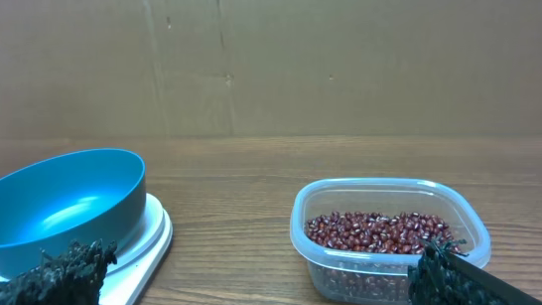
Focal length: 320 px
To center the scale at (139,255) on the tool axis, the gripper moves 12.8 cm to the left and 16.8 cm down.
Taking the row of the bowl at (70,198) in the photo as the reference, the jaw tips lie below it.
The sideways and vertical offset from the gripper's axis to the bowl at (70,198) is 23.3 cm to the left and 14.6 cm down.
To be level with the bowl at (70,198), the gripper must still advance 24.9 cm.
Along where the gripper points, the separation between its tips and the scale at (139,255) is 17.9 cm.
